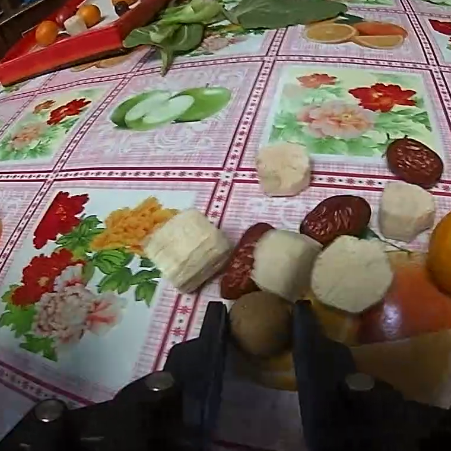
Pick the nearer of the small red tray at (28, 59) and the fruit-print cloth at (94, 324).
the fruit-print cloth

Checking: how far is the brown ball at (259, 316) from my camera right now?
10 cm

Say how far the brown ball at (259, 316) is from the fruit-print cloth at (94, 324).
6 cm

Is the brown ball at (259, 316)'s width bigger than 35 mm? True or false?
false

